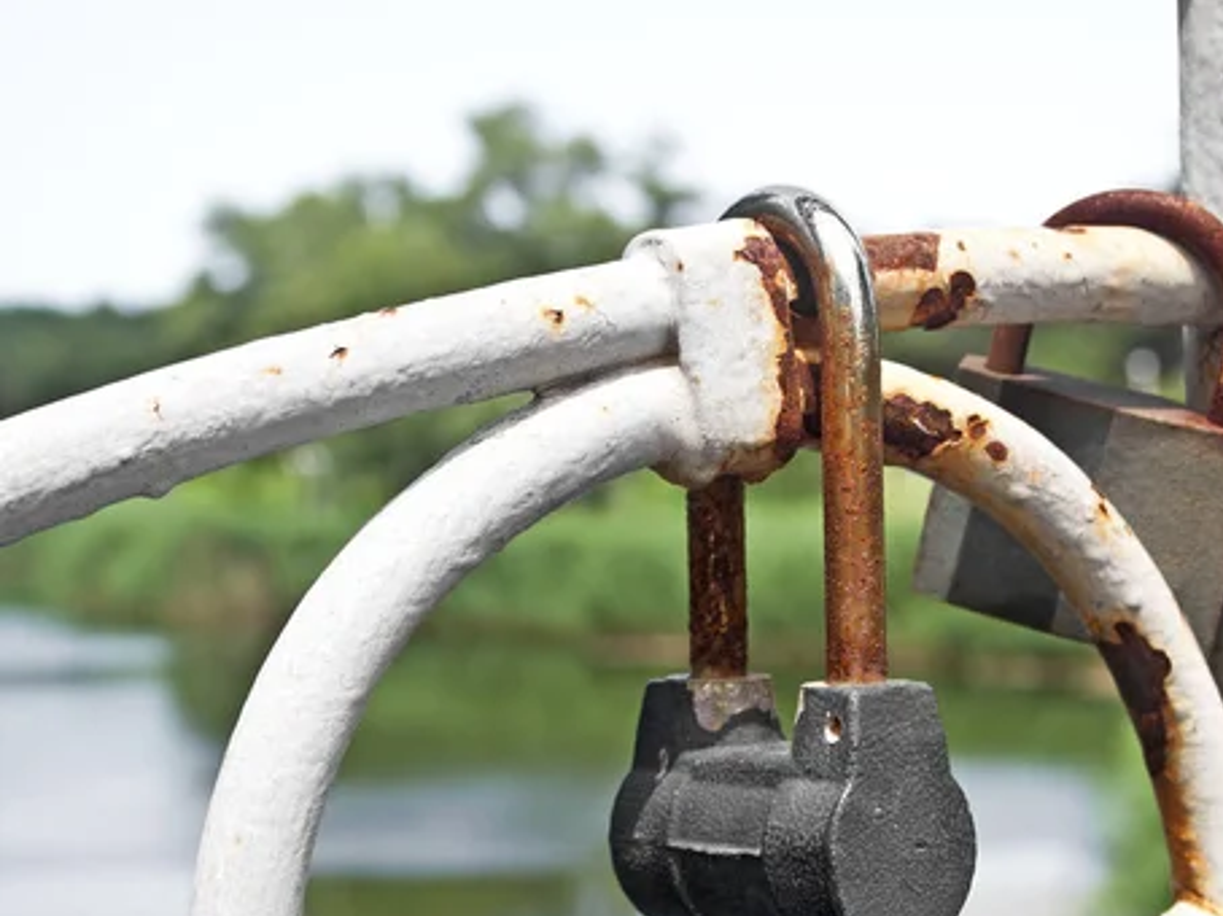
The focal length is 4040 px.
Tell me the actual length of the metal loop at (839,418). 3.8 inches
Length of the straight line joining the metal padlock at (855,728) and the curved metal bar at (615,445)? 2.9 inches
